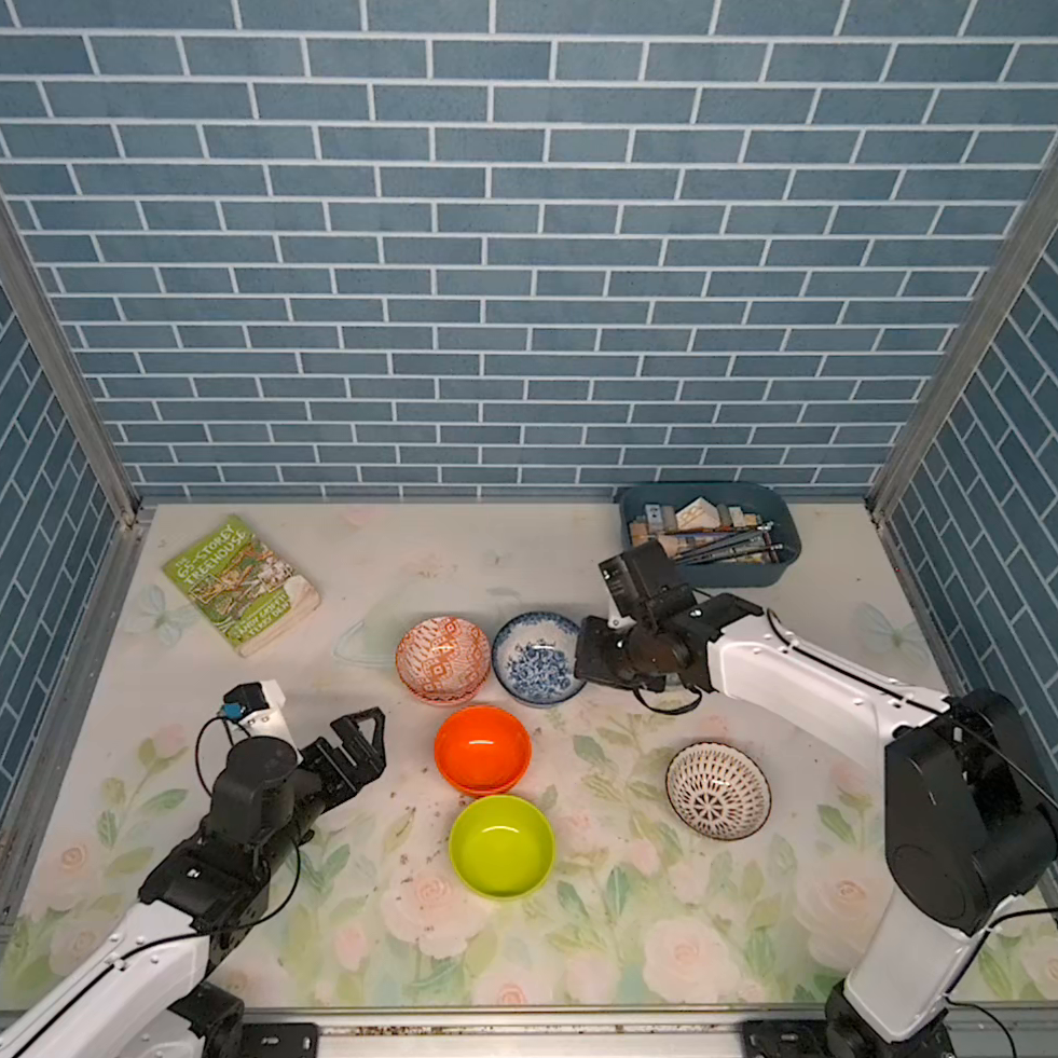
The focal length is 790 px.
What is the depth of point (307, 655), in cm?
106.0
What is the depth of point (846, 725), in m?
0.544
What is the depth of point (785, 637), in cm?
62.3
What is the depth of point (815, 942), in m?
0.830
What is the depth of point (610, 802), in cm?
92.5
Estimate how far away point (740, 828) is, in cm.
88.1
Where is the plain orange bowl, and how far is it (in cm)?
(481, 751), 93.4 cm
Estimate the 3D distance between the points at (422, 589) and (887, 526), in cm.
75.7
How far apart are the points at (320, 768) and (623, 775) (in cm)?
38.6
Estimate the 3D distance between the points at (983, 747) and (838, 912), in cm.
42.0
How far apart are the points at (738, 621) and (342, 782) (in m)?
0.385
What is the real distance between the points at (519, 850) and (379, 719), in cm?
22.6
